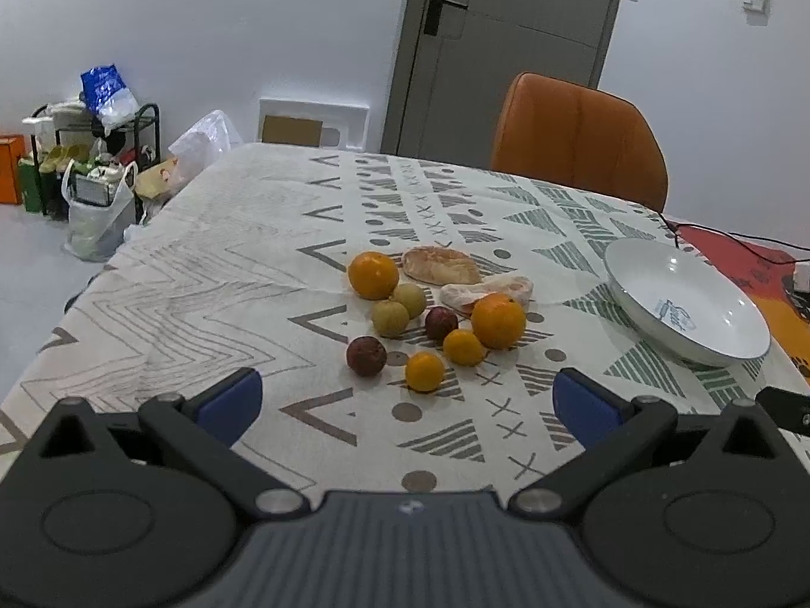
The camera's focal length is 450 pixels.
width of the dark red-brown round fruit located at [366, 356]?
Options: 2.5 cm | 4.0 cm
2.5 cm
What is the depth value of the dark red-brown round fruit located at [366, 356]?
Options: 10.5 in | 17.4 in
10.5 in
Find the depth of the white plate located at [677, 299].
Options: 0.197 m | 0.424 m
0.424 m
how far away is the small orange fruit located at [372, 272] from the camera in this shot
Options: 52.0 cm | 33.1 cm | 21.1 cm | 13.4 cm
33.1 cm
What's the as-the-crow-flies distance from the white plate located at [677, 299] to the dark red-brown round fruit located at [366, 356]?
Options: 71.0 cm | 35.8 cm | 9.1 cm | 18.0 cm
35.8 cm
